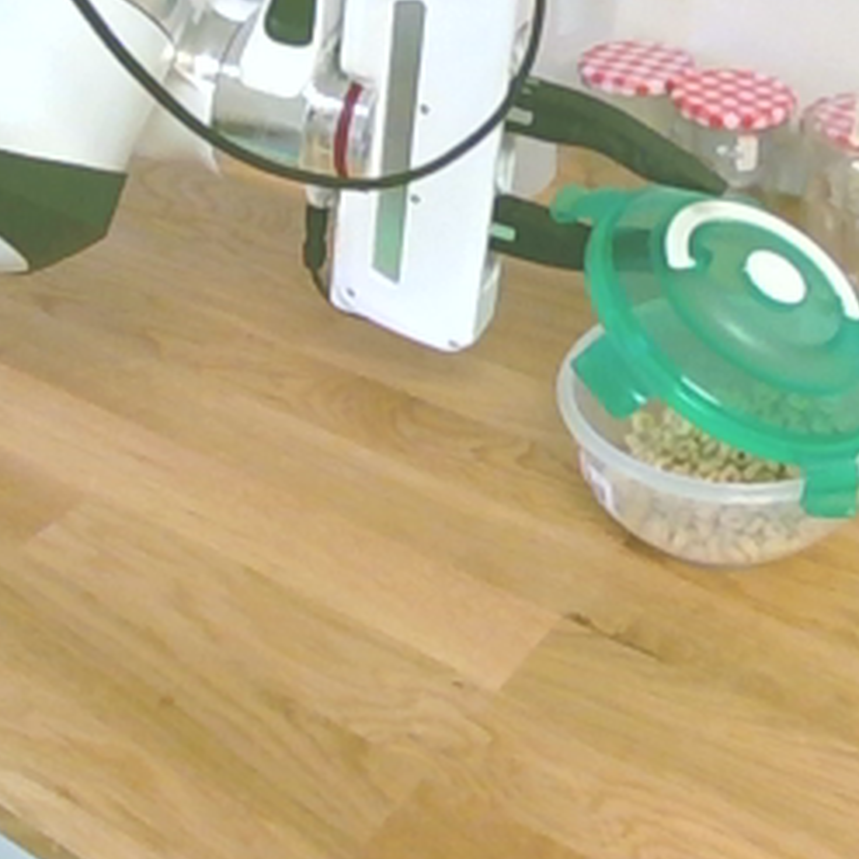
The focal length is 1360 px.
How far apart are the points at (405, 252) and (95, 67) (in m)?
0.169
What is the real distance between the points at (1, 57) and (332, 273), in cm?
19.5
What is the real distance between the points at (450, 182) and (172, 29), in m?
0.135
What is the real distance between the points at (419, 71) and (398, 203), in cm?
6.7
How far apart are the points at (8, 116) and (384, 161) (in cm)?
17.1
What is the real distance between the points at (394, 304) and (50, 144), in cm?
19.0
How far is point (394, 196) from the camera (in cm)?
62.5
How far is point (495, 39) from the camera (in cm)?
57.2
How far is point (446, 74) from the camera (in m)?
0.585
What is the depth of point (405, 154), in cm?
61.0
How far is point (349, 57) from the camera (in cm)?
58.5
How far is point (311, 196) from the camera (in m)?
0.618
